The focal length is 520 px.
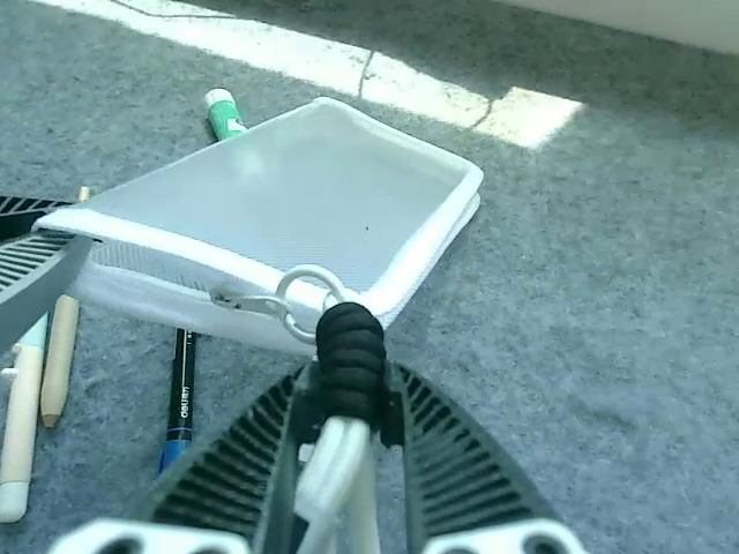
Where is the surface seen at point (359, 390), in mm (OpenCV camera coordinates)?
(-5, 26, 119)

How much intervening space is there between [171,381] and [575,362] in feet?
0.679

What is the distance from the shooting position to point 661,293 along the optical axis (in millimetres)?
298

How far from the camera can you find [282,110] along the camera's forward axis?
363 millimetres

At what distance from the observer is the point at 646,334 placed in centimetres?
28.4

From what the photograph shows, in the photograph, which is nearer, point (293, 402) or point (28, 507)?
point (293, 402)

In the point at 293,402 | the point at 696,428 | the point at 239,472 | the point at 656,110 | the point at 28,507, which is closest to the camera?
the point at 239,472

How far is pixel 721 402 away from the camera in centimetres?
26.6

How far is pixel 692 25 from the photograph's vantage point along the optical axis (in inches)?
15.91

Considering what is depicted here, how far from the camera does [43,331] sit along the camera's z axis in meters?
0.264

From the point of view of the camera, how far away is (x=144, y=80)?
1.222ft

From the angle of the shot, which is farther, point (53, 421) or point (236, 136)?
point (236, 136)

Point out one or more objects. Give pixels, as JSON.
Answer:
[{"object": "black pull cord", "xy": [350, 344]}]

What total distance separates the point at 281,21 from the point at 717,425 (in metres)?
0.402

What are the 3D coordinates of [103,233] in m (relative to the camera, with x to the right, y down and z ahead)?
(-0.090, -0.014, 0.168)

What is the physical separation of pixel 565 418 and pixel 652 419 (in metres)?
0.044

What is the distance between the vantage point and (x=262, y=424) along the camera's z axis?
10.3 centimetres

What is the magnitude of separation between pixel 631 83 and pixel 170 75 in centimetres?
33.9
